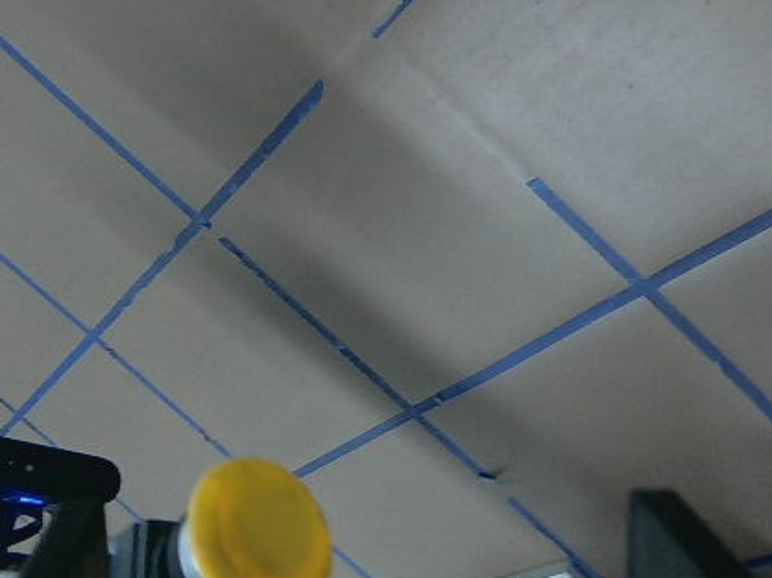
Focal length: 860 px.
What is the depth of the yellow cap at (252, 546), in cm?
27.4
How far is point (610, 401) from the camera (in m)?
0.623
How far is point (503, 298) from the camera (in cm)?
61.1
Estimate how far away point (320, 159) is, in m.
0.612
